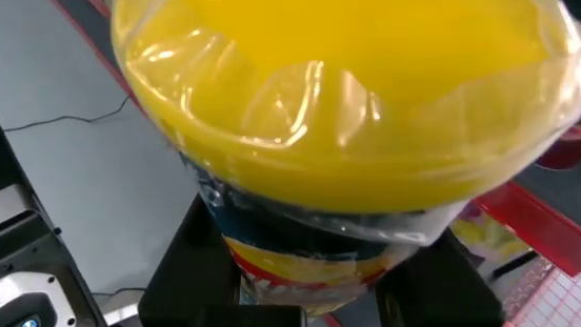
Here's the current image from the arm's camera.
Are the camera and pixel [53, 85] separated by more than 3.3ft? Reply YES or NO.
YES
Pixel [141, 162] — depth?
4.6ft
Check if pixel [164, 240] is closer to camera than pixel [553, 160]. Reply YES or NO.
NO
Please report the distance between the lens and pixel [58, 165].
4.6ft
In this image, which is closer: pixel [113, 236] or pixel [2, 96]?
pixel [113, 236]
